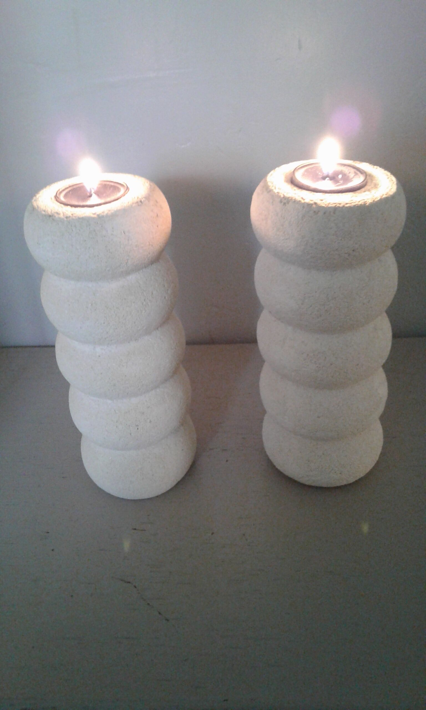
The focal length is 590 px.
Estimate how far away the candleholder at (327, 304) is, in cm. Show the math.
Endpoints: (319, 163), (319, 486)
Actual size ~ 19.9 cm
Size in pixels = 486 - 163 = 323 px
Depth = focal length * actual size / size in pixels = 590 * 19.9 / 323 = 36.3 cm
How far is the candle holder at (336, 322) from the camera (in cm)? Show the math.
Endpoints: (318, 162), (318, 486)
Actual size ~ 20.0 cm
Size in pixels = 486 - 162 = 324 px
Depth = focal length * actual size / size in pixels = 590 * 20.0 / 324 = 36.4 cm
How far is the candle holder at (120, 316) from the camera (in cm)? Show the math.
Endpoints: (100, 175), (137, 500)
Actual size ~ 20.2 cm
Size in pixels = sqrt((137 - 100)**2 + (500 - 175)**2) = 327 px
Depth = focal length * actual size / size in pixels = 590 * 20.2 / 327 = 36.4 cm
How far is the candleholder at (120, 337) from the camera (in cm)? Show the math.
Endpoints: (100, 175), (137, 500)
Actual size ~ 20.2 cm
Size in pixels = sqrt((137 - 100)**2 + (500 - 175)**2) = 327 px
Depth = focal length * actual size / size in pixels = 590 * 20.2 / 327 = 36.4 cm
